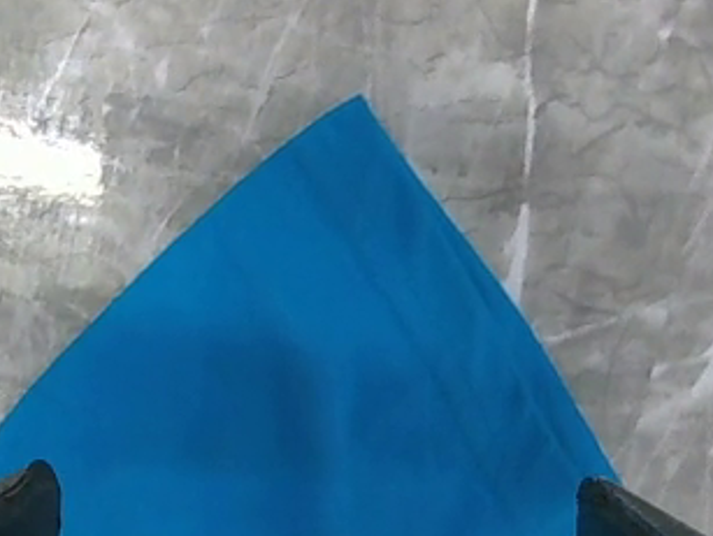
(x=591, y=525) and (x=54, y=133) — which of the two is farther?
(x=54, y=133)

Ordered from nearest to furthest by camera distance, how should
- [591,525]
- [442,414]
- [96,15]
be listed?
[591,525] < [96,15] < [442,414]

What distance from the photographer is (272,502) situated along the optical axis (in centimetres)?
21.5

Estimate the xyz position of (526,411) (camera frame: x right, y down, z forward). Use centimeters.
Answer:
(4.2, 3.6, 22.5)

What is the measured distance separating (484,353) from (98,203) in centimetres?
9.7

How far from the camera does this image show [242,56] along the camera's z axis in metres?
0.21

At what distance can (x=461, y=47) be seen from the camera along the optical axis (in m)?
0.22

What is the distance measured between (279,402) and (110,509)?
0.05m

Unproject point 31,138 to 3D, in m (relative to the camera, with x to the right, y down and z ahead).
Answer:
(-0.070, -0.027, 0.199)

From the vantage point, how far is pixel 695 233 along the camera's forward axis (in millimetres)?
232

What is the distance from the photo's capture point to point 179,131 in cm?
20.5

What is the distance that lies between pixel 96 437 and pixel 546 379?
0.361 ft

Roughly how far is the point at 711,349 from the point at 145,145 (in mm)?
150

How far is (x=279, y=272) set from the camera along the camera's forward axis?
21.1 cm

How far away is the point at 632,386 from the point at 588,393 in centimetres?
1.2

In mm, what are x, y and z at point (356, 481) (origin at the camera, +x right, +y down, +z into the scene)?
(0, 52, 218)

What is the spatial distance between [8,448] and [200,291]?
2.23 inches

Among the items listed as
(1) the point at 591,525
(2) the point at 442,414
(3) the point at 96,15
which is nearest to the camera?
(1) the point at 591,525

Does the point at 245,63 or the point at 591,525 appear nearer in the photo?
the point at 591,525

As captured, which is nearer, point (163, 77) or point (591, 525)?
point (591, 525)

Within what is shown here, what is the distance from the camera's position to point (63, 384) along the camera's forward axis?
20.4 cm

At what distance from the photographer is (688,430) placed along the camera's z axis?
237mm

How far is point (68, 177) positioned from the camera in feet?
0.66
